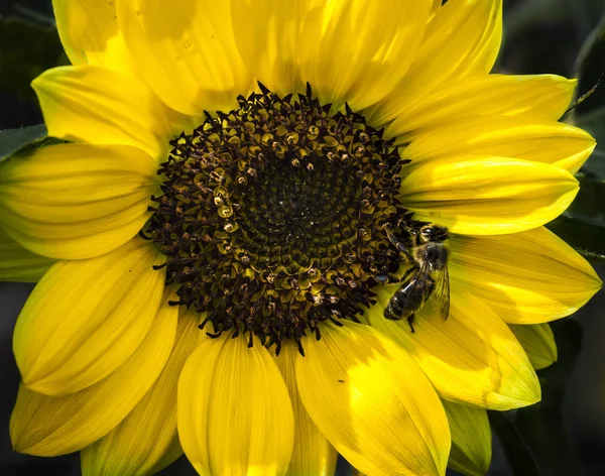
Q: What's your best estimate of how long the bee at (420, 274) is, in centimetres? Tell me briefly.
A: The longest visible dimension of the bee at (420, 274) is 1.4 centimetres.
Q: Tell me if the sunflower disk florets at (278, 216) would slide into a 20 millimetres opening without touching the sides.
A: Nope
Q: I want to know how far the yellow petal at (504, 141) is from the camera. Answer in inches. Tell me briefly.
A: The range from the camera to the yellow petal at (504, 141) is 6.3 inches.
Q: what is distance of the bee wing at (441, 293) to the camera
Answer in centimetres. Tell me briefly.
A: The bee wing at (441, 293) has a depth from the camera of 16.8 centimetres.
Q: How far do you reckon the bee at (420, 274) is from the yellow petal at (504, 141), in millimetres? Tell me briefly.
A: Going straight from the bee at (420, 274) to the yellow petal at (504, 141) covers 20 millimetres.
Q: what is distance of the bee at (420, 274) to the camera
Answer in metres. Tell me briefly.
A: The range from the camera to the bee at (420, 274) is 0.166 metres.
